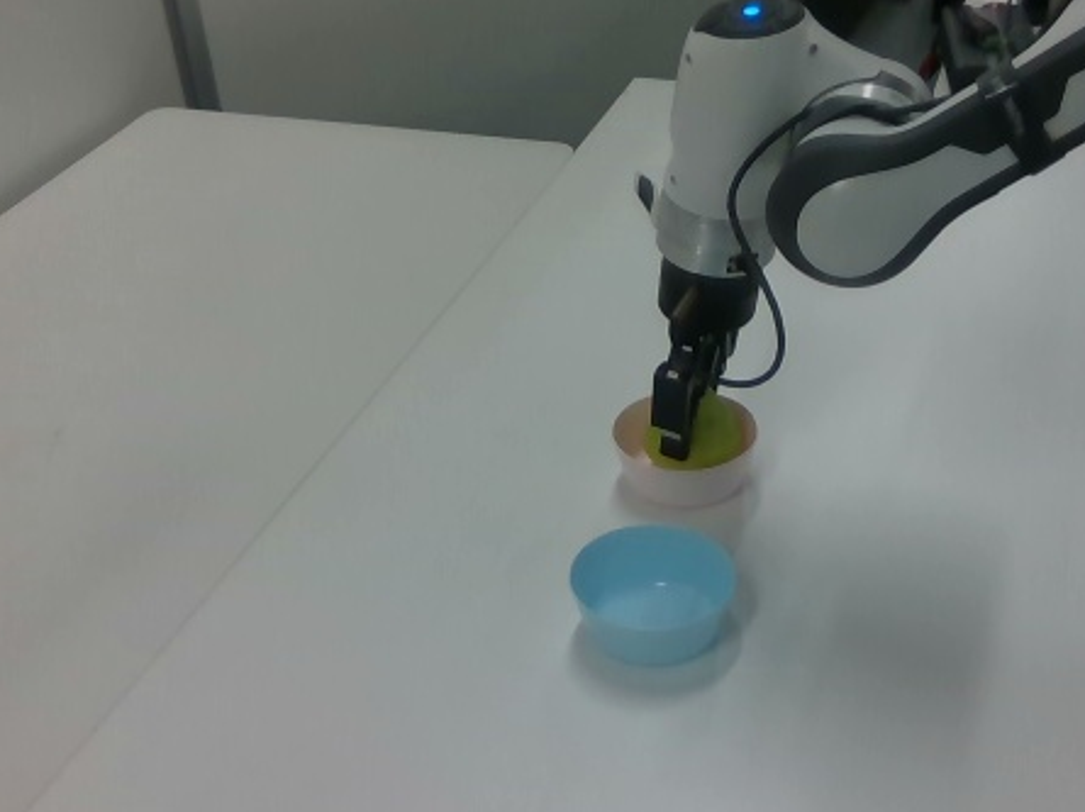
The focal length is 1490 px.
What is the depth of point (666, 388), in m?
1.085
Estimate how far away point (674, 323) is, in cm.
108.6
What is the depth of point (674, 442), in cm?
114.4
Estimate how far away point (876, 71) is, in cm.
95.9
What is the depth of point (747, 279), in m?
1.063
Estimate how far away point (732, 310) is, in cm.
107.1
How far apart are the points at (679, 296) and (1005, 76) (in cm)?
29.2
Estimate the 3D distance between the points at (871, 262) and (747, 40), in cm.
16.2
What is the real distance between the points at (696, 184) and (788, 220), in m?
0.109
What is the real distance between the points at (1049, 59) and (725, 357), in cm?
37.3
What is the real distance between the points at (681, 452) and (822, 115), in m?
0.309
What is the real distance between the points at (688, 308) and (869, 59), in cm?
21.2
